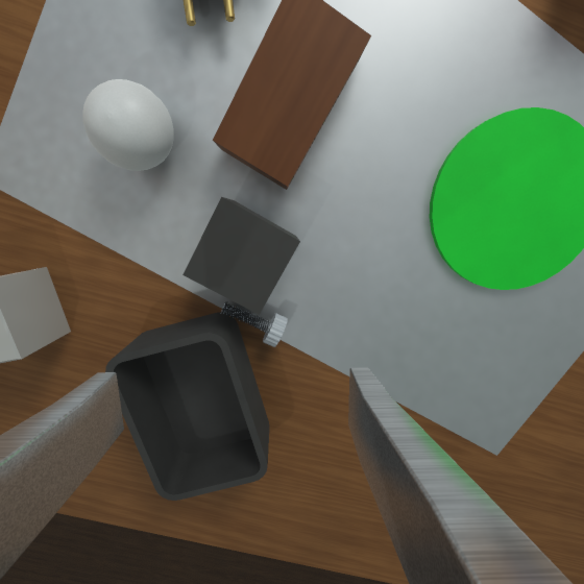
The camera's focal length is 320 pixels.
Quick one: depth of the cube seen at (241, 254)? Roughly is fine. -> about 15 centimeters
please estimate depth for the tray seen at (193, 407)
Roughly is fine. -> about 22 centimeters
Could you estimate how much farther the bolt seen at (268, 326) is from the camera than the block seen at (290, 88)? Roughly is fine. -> about 4 centimeters
